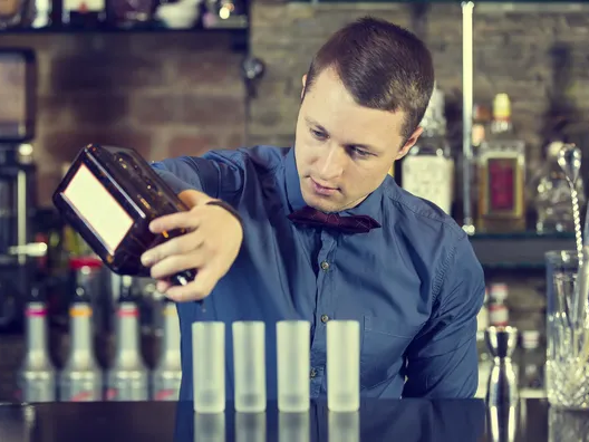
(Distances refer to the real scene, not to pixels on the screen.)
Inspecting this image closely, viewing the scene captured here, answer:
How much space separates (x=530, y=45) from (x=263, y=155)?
1.23 meters

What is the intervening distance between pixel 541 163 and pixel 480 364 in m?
0.53

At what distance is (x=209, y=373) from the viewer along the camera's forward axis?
1380mm

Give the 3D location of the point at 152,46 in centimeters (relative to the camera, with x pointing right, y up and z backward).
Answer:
(-38, 47, -308)

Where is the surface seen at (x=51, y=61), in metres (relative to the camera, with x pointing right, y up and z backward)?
(-0.66, 0.43, -3.09)

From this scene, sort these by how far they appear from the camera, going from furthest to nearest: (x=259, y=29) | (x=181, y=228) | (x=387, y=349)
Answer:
(x=259, y=29) → (x=387, y=349) → (x=181, y=228)

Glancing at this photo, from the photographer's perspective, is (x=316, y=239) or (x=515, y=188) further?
(x=515, y=188)

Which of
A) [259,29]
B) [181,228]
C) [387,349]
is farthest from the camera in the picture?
[259,29]

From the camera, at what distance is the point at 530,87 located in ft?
9.46

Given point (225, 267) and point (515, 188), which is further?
point (515, 188)

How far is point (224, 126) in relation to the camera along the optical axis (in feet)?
10.0

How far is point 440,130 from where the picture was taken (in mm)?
2763

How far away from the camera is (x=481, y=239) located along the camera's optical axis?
2697mm

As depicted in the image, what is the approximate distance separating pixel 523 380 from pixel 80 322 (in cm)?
108

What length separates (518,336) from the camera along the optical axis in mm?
2849

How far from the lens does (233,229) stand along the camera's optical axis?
4.38 feet

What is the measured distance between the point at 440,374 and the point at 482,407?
0.30 meters

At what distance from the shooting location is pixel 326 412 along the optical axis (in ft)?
4.62

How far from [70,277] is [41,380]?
0.26 metres

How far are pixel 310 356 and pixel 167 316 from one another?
110cm

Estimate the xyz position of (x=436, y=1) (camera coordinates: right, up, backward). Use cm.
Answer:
(34, 53, -276)

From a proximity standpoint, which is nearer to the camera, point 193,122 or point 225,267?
point 225,267

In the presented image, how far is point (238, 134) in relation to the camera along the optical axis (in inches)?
120
